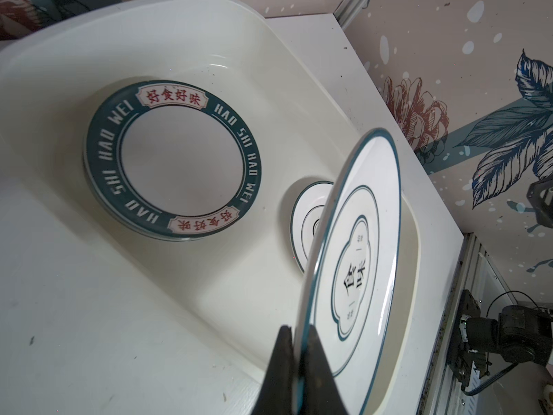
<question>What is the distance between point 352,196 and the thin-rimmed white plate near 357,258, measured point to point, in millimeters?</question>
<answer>48 millimeters</answer>
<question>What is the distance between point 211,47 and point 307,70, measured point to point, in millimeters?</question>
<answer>144 millimeters</answer>
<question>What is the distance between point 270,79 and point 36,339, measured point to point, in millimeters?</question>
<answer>389 millimeters</answer>
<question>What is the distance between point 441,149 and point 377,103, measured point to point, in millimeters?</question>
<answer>233 millimeters</answer>
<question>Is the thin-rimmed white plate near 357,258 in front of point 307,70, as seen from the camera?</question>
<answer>yes</answer>
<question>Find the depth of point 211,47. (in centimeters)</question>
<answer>34.8 centimeters</answer>
